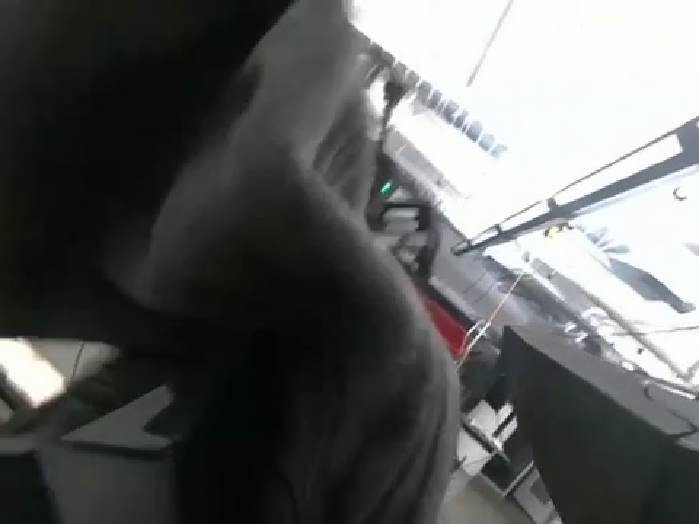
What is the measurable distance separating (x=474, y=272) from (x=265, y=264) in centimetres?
480.2

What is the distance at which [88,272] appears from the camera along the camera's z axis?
0.307 feet

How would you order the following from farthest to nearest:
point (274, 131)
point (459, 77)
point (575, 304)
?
point (575, 304), point (459, 77), point (274, 131)

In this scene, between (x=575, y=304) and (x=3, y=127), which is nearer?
(x=3, y=127)

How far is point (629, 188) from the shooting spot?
209.5cm

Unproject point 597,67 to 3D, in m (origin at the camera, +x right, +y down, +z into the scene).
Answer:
(1.433, -1.122, 2.705)

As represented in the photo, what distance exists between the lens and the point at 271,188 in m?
0.075

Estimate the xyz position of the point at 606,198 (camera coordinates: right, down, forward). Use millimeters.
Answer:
(1264, -311, 2304)

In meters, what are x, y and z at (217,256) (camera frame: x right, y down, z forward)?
(-0.023, -0.001, 0.081)

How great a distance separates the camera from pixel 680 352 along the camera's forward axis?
379.4cm

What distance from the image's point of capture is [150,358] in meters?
0.095

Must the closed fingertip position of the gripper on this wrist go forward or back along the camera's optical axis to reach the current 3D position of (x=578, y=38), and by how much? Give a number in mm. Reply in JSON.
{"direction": "forward", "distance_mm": 2583}

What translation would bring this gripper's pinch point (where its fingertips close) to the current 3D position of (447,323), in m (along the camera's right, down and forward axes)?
(0.960, 0.591, 4.543)

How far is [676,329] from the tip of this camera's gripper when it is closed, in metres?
4.541

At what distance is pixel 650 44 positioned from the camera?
2408mm

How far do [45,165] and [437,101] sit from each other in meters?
4.116

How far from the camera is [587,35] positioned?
2.650 meters

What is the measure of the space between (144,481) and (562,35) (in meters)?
3.295

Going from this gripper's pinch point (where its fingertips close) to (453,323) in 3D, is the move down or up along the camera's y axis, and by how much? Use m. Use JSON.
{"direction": "down", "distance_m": 0.591}

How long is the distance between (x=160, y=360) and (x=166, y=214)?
0.103ft

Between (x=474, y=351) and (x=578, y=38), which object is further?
(x=474, y=351)

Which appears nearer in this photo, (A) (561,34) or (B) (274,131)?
(B) (274,131)

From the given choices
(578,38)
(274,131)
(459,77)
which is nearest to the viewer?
(274,131)

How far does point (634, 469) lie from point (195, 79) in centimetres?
9.3

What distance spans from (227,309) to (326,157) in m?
0.033

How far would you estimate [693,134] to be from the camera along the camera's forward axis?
163.8 cm

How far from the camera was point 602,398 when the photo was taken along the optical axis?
7.2 centimetres
